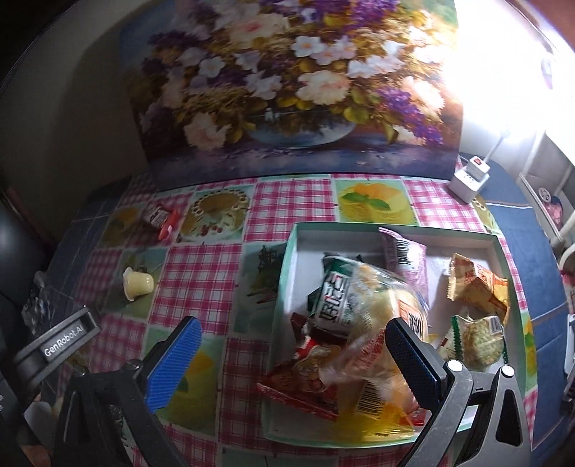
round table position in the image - Can't see any round table
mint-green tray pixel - 395,228
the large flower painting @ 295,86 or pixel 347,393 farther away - The large flower painting @ 295,86
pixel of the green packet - 334,295
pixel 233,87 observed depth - 26 centimeters
